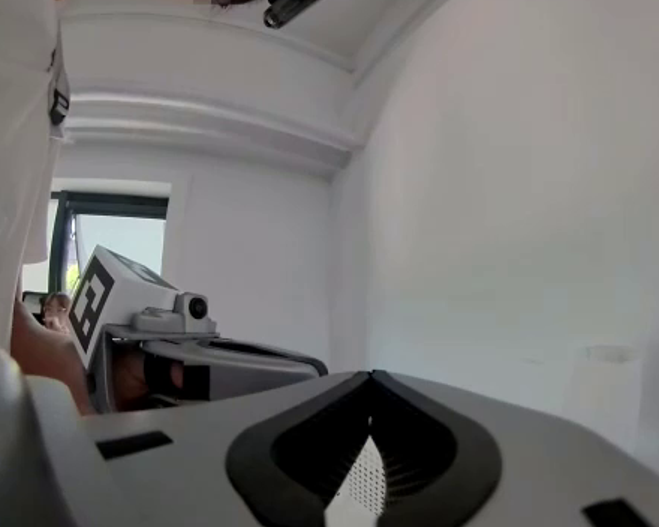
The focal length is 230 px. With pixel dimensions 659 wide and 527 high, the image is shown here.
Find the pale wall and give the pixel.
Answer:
(601, 180)

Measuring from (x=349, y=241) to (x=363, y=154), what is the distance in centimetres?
51.4

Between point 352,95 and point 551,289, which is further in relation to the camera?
point 352,95

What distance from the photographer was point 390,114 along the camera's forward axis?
993mm

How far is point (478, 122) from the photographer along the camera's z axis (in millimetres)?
551

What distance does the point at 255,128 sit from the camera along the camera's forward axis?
1.122 metres

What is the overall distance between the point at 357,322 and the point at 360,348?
14.0 cm

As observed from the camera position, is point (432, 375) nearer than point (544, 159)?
No

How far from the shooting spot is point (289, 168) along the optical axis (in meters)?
1.506

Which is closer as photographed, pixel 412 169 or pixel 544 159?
pixel 544 159

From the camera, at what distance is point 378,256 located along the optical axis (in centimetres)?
104.9

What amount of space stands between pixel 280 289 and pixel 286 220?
448 millimetres

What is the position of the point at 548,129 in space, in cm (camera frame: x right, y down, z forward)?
(53.7, -35.3, 35.5)

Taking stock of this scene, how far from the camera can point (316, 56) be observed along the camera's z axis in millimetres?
1578

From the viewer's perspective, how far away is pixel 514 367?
0.440m

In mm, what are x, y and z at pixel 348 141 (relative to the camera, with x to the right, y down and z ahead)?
(86, -689, 1189)

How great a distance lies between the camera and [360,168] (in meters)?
1.245

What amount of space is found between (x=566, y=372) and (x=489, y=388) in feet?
0.772
